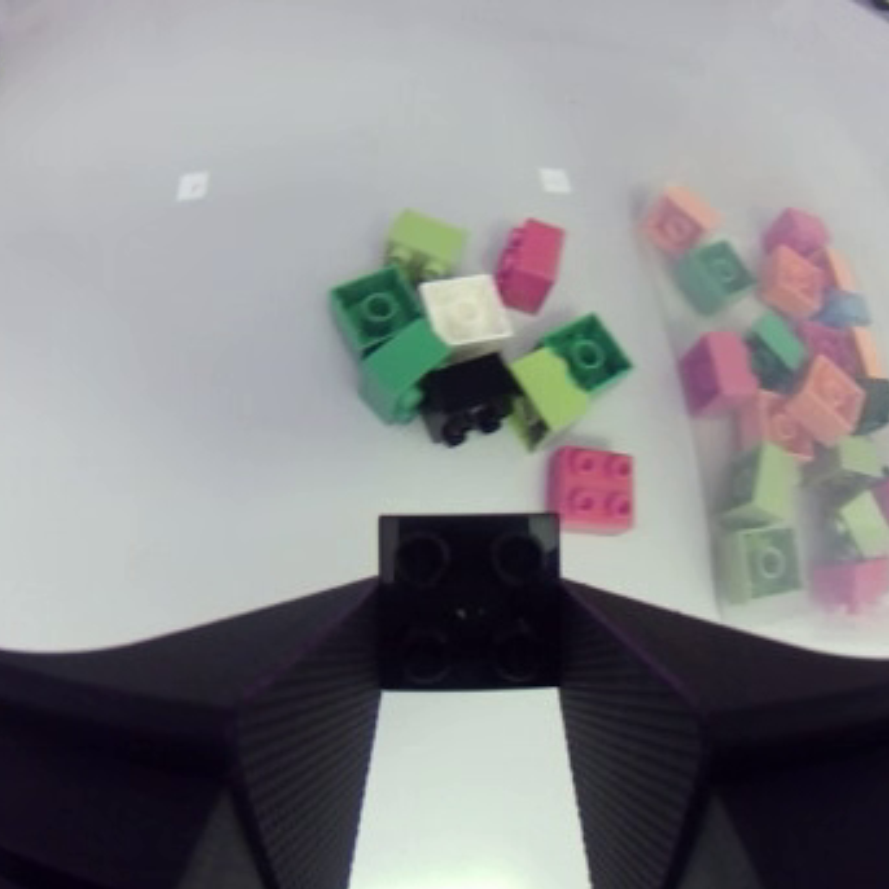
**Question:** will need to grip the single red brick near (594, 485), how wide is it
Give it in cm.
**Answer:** roughly 3.6 cm

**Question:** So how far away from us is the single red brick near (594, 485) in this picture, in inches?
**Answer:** Close to 9.1 in.

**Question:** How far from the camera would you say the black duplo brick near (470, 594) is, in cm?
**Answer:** Its depth is about 9.6 cm.

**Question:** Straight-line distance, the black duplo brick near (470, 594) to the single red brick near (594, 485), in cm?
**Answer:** 14.4 cm or so.

